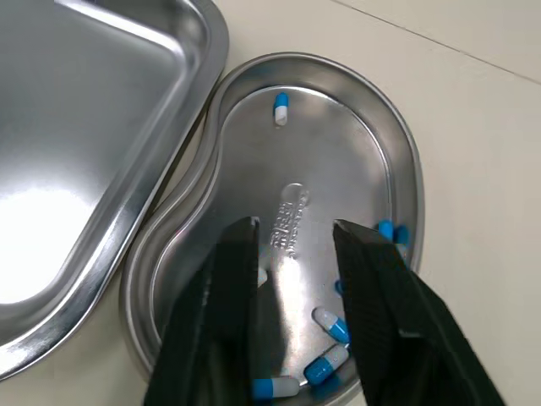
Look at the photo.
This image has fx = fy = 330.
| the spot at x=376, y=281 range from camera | 6.7 cm. |
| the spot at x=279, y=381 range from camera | 13.6 cm. |
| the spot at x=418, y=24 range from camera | 24.2 cm. |
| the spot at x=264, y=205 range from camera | 16.8 cm. |
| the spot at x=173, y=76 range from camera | 18.7 cm. |
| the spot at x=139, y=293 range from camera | 12.9 cm. |
